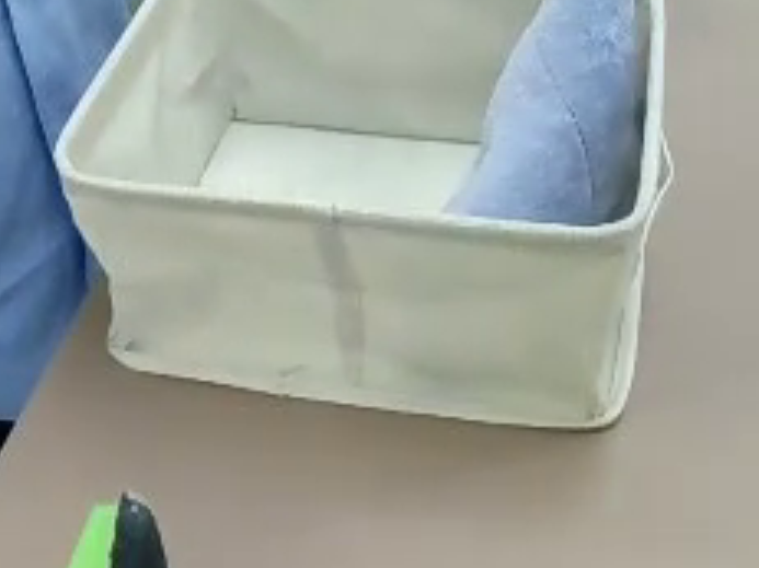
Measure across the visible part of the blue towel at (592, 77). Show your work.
Actual span ≈ 7.1 cm
Endpoints: (517, 49), (643, 97)
Span in pixels = √((643 − 517)² + (97 − 49)²) = 135 px
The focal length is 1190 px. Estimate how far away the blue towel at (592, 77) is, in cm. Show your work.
Depth = focal length × actual span ÷ span in pixels = 1190 × 7.1 ÷ 135 = 62.6 cm
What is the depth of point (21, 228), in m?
0.805
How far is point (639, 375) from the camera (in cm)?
60.9
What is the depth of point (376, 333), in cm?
56.7
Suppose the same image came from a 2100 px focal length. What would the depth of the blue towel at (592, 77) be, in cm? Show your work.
Depth = focal length × actual span ÷ span in pixels = 2100 × 7.1 ÷ 135 = 110.4 cm
